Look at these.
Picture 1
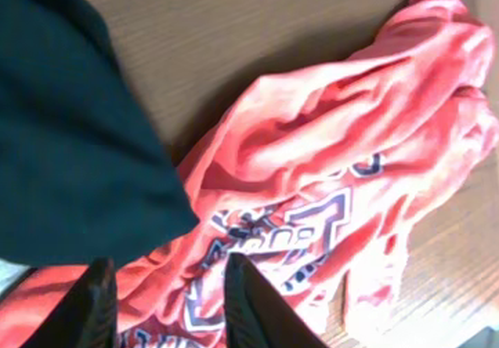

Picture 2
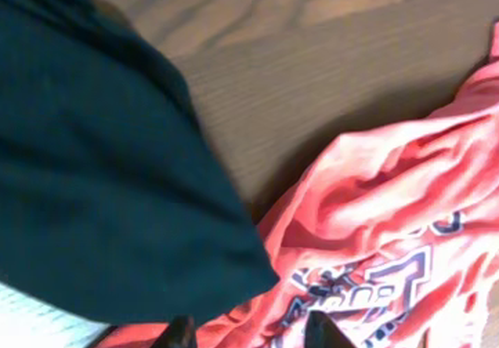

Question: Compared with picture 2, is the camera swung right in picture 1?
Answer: yes

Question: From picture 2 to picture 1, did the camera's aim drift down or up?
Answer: down

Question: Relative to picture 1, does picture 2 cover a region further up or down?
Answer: up

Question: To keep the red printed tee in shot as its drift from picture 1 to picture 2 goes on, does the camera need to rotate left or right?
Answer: right

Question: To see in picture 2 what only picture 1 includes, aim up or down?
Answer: down

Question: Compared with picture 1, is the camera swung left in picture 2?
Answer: yes

